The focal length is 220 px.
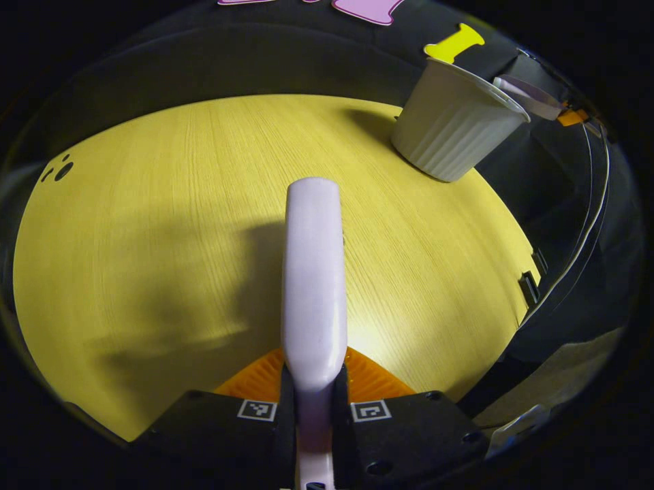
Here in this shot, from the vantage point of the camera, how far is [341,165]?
0.279m

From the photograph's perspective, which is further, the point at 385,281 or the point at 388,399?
the point at 385,281

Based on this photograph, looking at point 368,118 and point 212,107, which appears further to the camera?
point 368,118

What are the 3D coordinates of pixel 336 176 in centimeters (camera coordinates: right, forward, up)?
(1.3, 26.4, 9.9)

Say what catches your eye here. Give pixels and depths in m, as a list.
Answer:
- broom [313, 272]: 0.119 m

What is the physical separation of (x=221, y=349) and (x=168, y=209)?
16.4 centimetres

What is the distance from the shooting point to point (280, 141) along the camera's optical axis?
0.273 metres

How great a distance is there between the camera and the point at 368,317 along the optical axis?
18.5 cm

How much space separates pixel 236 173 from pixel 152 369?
0.248 metres

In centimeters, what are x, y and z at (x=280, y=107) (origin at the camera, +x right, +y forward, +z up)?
(-8.2, 33.1, 30.0)

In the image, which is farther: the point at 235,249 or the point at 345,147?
the point at 345,147

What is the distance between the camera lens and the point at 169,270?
15.4cm

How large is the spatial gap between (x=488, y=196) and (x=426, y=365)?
1.440 ft

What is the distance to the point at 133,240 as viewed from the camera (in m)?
0.153

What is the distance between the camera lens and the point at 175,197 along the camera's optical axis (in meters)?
0.188

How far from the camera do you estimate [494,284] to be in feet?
0.845

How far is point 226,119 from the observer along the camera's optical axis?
275 millimetres

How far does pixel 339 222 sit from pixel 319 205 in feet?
0.058
